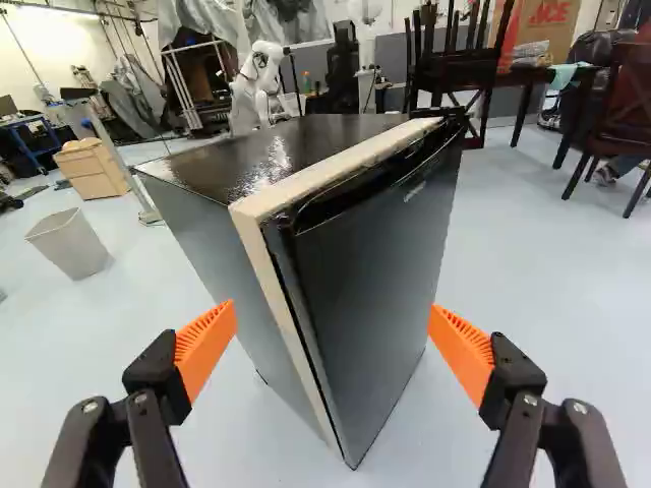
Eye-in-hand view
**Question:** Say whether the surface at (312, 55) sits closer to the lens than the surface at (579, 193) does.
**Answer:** Nope.

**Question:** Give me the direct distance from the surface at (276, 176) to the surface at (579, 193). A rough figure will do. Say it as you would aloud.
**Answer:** Eight feet.

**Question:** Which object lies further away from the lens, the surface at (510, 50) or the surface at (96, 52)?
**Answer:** The surface at (96, 52).

